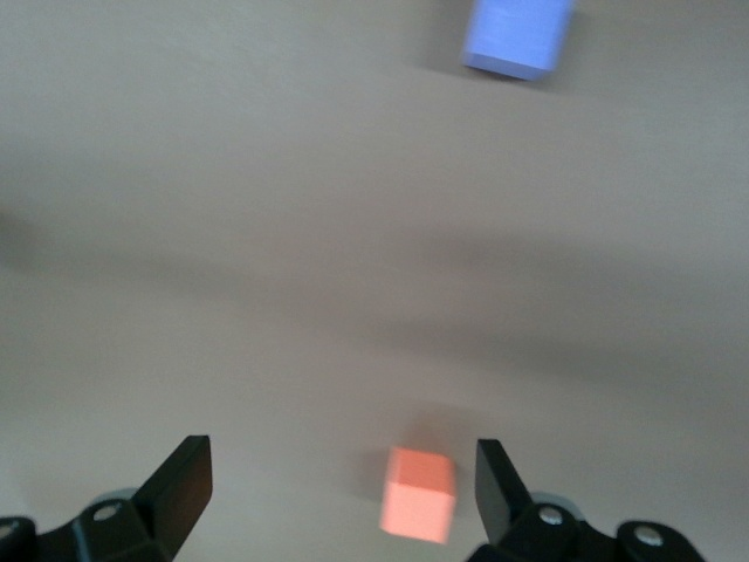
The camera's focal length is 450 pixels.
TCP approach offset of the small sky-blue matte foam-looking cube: 0.183 m
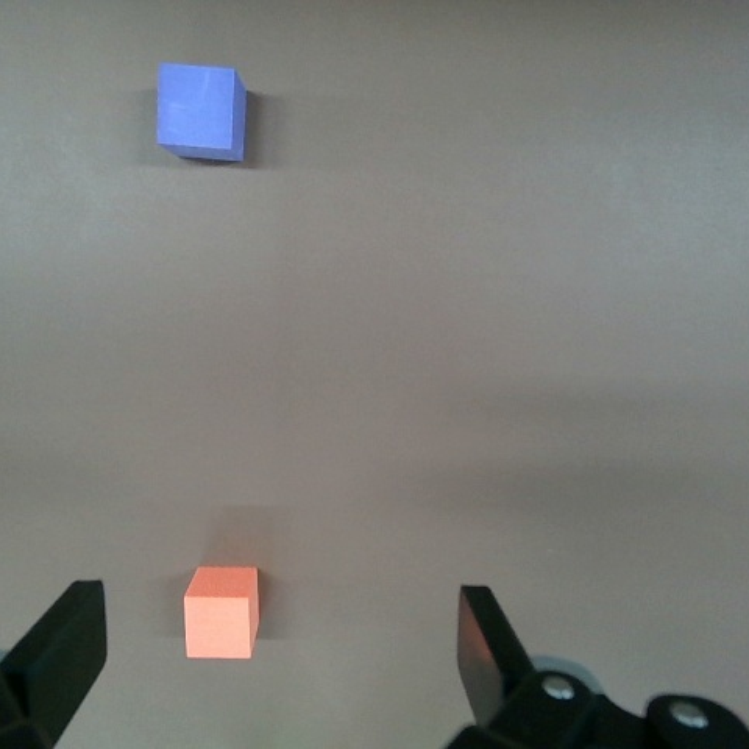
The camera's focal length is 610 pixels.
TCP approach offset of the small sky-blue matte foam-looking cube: 0.334 m
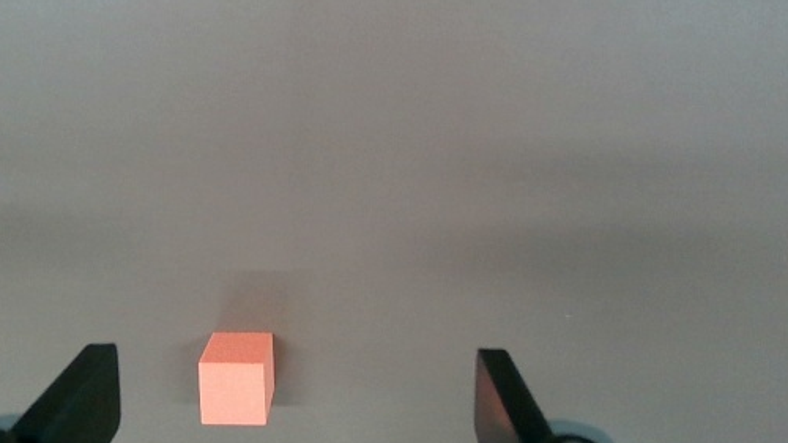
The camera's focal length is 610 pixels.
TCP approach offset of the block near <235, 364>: 0.371 m
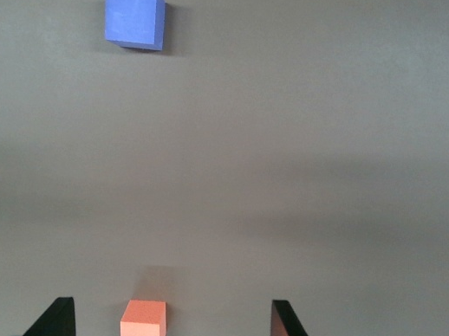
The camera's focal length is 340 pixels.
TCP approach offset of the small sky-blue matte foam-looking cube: 0.250 m
